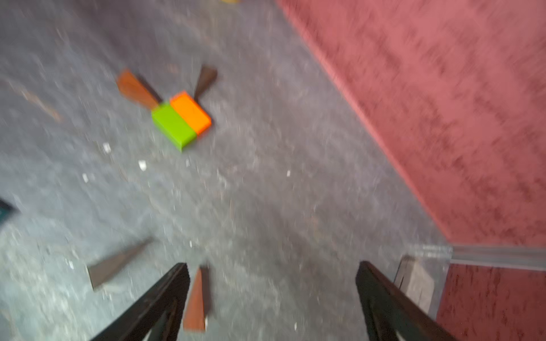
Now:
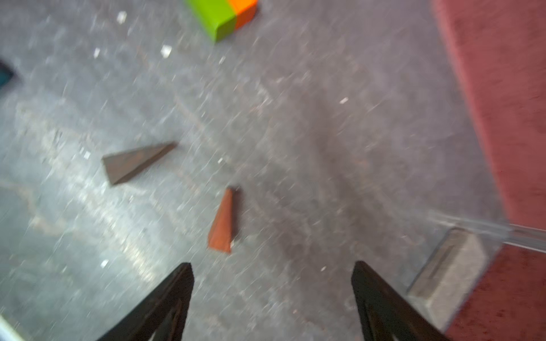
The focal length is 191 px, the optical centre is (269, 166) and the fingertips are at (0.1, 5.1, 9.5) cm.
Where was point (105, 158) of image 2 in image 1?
[89, 265]
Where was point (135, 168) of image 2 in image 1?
[116, 267]
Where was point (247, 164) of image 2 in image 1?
[214, 242]
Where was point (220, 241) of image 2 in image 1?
[195, 320]
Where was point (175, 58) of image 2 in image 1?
[150, 169]
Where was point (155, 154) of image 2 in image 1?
[134, 251]
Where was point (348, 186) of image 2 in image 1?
[304, 242]
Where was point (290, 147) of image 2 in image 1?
[250, 220]
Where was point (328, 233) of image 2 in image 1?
[294, 289]
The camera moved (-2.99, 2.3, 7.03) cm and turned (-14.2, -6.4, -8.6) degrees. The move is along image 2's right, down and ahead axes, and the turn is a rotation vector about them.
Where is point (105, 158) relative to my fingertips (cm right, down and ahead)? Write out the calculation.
Same point in image 1: (89, 265)
Lens distortion: small, but non-square pixels can throw off triangulation
Depth ~ 16.8 cm
Right of the camera = (x - centre x) * depth / focal length = (105 - 269) * 16.8 / 191 = -14.4 cm
Down from the camera = (y - centre y) * depth / focal length = (158 - 166) * 16.8 / 191 = -0.7 cm
Offset = (right, down, depth) - fingertips = (-14.4, -0.7, 16.8) - (0.1, 5.1, 9.5) = (-14.5, -5.8, 7.3) cm
Between the fingers? no
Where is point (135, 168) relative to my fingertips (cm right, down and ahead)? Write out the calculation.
Same point in image 1: (116, 267)
Lens distortion: small, but non-square pixels can throw off triangulation
Depth ~ 17.5 cm
Right of the camera = (x - centre x) * depth / focal length = (135 - 269) * 17.5 / 191 = -12.3 cm
Down from the camera = (y - centre y) * depth / focal length = (168 - 166) * 17.5 / 191 = 0.2 cm
Offset = (right, down, depth) - fingertips = (-12.3, 0.2, 17.5) - (0.1, 5.1, 9.5) = (-12.4, -4.9, 8.0) cm
Between the fingers? no
